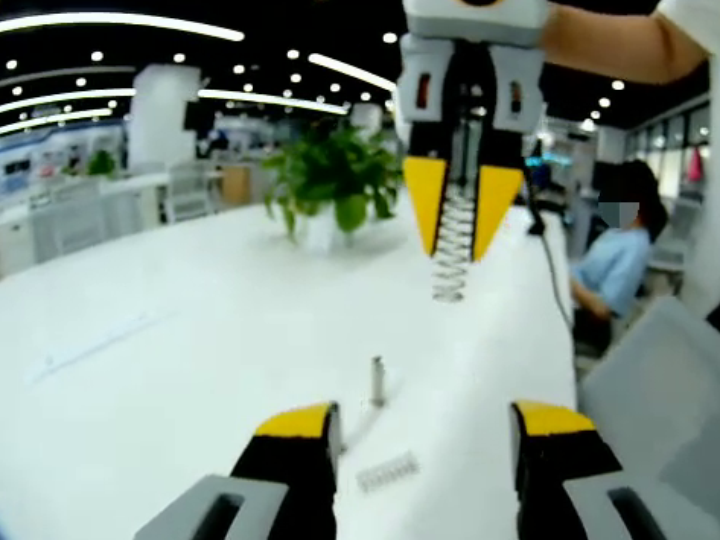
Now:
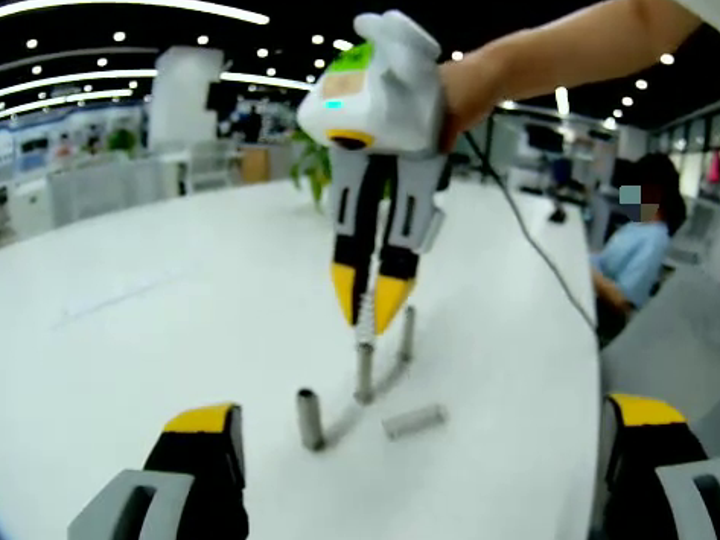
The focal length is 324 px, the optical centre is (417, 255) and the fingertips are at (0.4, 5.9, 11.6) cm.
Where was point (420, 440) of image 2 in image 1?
[392, 491]
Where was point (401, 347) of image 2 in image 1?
[373, 393]
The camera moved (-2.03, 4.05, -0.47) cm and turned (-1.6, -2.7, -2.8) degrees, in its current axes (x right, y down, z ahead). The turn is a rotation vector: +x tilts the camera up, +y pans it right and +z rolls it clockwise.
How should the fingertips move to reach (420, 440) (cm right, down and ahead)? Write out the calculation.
In image 1: (392, 491)
Lens distortion: too large to triangulate
Estimated depth ≈ 22.3 cm
Right of the camera ≈ 0.2 cm
Down from the camera ≈ 14.3 cm
From the fingertips = (right, down, depth) − fingertips = (0.2, 14.3, 22.3) − (0.4, 5.9, 11.6) = (-0.2, 8.4, 10.7) cm
Between the fingers? no
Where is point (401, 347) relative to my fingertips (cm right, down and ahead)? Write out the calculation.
In image 1: (373, 393)
Lens distortion: too large to triangulate
Estimated depth ≈ 31.9 cm
Right of the camera ≈ -1.7 cm
Down from the camera ≈ 9.3 cm
From the fingertips = (right, down, depth) − fingertips = (-1.7, 9.3, 31.9) − (0.4, 5.9, 11.6) = (-2.1, 3.4, 20.3) cm
Between the fingers? no
